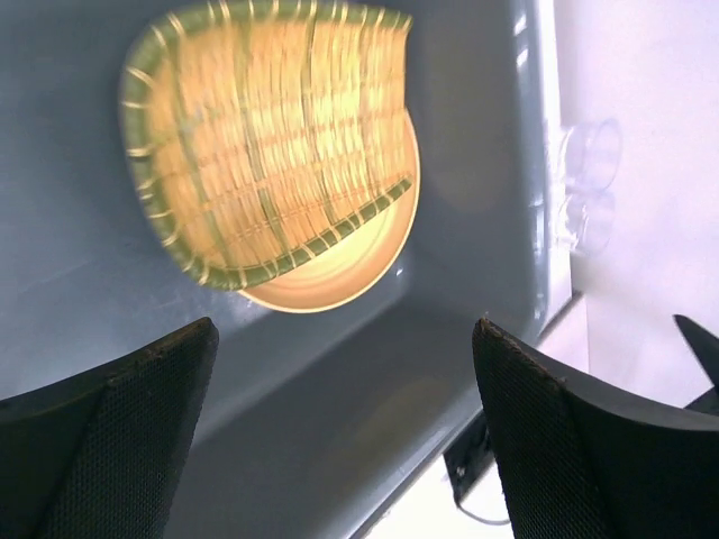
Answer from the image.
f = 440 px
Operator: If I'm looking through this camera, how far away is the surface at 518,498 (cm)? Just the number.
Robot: 10.3
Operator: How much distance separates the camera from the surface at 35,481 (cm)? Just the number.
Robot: 6.6
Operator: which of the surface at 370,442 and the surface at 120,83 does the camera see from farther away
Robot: surface at 370,442
